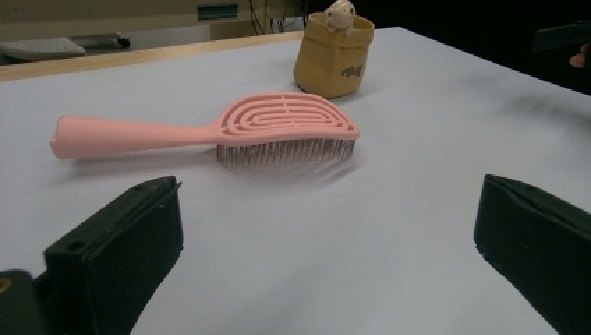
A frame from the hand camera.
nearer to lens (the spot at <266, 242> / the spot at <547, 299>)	the spot at <547, 299>
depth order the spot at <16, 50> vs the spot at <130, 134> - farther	the spot at <16, 50>
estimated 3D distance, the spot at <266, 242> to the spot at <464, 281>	12.4 cm
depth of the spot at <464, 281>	18.5 cm
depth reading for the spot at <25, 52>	144.3 cm
